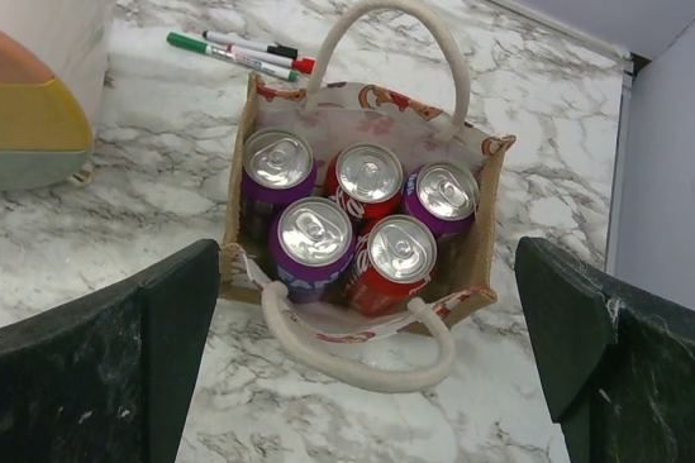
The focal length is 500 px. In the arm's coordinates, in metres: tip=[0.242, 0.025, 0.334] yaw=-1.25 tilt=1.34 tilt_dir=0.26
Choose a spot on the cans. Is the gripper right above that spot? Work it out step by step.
Cans: pixel (315, 234)
Where the gripper would land: (296, 366)
Offset right in the image ≈ 0.002 m
Offset up in the image ≈ 0.078 m
Image right, in the arm's axes = (cos(yaw), sin(yaw)) = (cos(-1.25), sin(-1.25)) = (0.315, -0.949)
Image up, in the arm's axes = (-sin(yaw), cos(yaw)) = (0.949, 0.315)
Move = offset right · image right + offset up · image up = 0.002 · (0.315, -0.949) + 0.078 · (0.949, 0.315) = (0.075, 0.023) m
Target = tip + move = (0.242, 0.025) + (0.075, 0.023) = (0.317, 0.048) m
Length of the move = √(0.075² + 0.023²) = 0.078 m
Lined up (within 0.02 m)? 0.078 ≥ 0.02, so no
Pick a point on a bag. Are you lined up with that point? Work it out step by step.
Bag: pixel (489, 210)
Where the gripper would land: (296, 366)
Offset right in the image ≈ 0.127 m
Offset up in the image ≈ 0.096 m
Image right, in the arm's axes = (cos(yaw), sin(yaw)) = (cos(-1.25), sin(-1.25)) = (0.315, -0.949)
Image up, in the arm's axes = (-sin(yaw), cos(yaw)) = (0.949, 0.315)
Move = offset right · image right + offset up · image up = 0.127 · (0.315, -0.949) + 0.096 · (0.949, 0.315) = (0.131, -0.090) m
Target = tip + move = (0.242, 0.025) + (0.131, -0.090) = (0.373, -0.065) m
Length of the move = √(0.131² + (-0.090)²) = 0.159 m
Lined up (within 0.02 m)? 0.159 ≥ 0.02, so no
